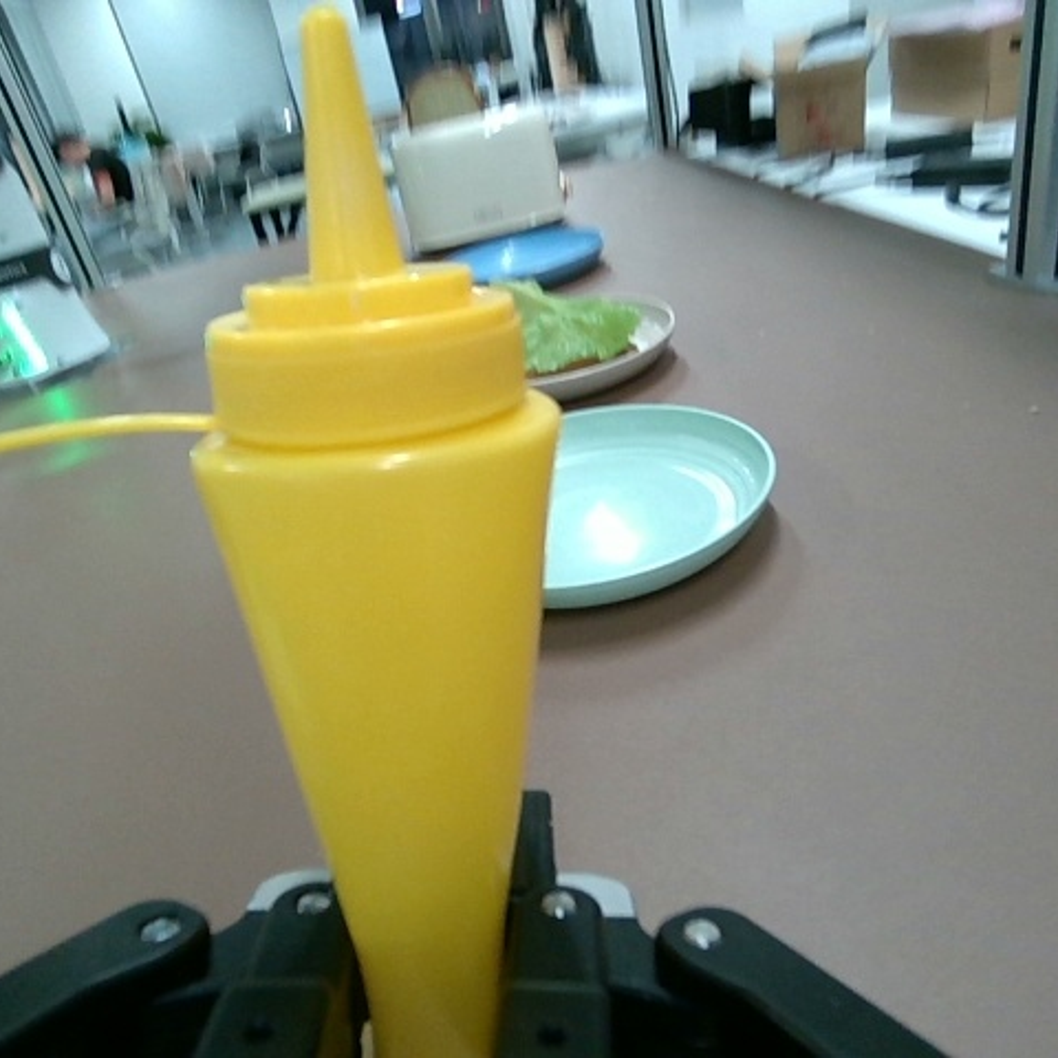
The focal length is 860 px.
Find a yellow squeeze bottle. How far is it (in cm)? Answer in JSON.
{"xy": [373, 468], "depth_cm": 8.4}
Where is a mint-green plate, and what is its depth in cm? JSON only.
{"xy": [662, 486], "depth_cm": 48.0}
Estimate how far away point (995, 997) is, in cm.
21.8
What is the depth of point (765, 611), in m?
0.375
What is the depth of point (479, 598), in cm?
9.5
